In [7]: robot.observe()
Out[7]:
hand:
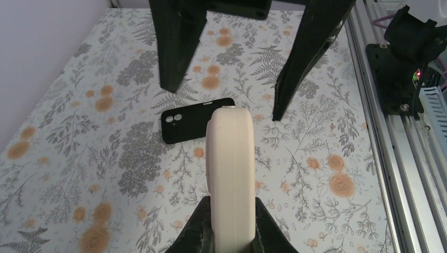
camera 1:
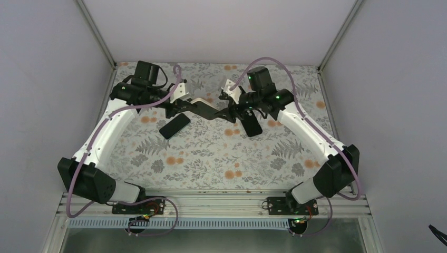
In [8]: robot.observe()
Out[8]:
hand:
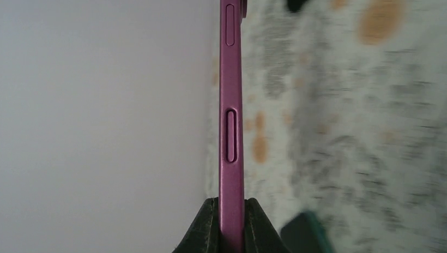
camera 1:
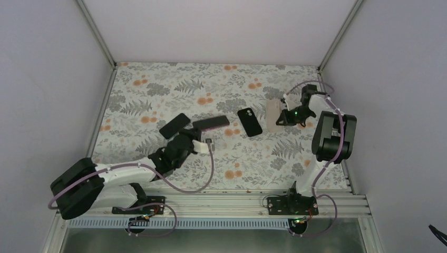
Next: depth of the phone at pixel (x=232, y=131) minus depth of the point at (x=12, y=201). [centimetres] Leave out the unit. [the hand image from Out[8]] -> -39.0
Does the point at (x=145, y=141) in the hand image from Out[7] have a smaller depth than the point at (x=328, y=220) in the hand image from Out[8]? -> No.
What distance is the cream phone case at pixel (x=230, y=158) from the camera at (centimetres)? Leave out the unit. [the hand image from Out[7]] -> 6.5
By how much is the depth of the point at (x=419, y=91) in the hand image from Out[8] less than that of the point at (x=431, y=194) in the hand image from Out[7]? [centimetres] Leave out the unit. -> 20.3
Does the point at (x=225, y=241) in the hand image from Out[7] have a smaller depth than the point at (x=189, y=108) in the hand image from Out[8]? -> Yes.
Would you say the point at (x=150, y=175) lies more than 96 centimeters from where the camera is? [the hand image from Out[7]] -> No.
